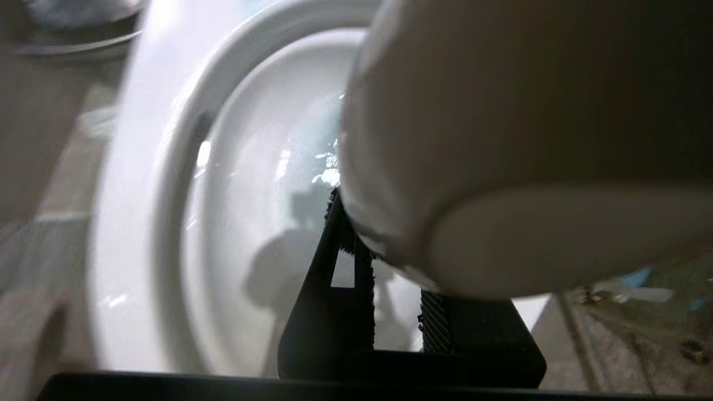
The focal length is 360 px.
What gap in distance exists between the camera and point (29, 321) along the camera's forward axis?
0.658m

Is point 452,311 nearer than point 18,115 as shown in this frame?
Yes

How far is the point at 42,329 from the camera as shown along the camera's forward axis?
659mm

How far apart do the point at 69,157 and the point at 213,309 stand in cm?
53.2

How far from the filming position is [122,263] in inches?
10.01

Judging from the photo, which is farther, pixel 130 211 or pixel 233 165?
pixel 233 165

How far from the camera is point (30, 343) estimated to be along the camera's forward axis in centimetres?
65.9

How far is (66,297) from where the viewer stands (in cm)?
65.9

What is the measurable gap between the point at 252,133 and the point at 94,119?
0.460 m

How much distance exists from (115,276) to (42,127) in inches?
19.66

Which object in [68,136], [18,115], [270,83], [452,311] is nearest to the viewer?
[452,311]

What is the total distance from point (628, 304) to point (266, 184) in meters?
0.598

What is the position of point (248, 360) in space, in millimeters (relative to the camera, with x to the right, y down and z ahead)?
(-106, 152, 346)

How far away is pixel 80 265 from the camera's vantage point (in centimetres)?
63.2

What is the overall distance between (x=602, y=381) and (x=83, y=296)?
39.34 inches

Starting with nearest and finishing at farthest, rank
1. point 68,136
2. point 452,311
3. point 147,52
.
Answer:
point 452,311 < point 147,52 < point 68,136

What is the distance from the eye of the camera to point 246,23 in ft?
0.843

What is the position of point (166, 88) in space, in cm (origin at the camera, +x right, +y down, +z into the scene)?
(-13.5, -8.1, 25.3)

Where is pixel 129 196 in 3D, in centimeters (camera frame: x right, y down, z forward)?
(-16.2, -0.5, 25.4)

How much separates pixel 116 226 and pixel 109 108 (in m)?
0.505

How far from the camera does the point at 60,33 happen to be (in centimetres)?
36.1

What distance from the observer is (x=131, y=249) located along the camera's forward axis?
0.836 feet

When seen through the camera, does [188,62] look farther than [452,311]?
Yes
